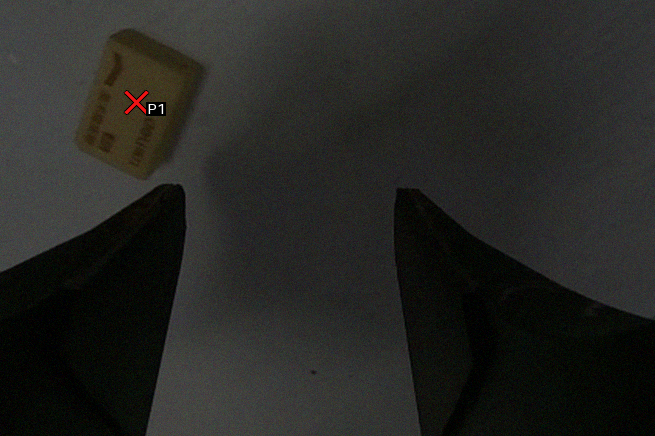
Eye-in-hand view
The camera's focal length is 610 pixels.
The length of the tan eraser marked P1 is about 34 millimetres.
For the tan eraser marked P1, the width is 23 millimetres.
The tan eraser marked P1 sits 150 millimetres from the camera.
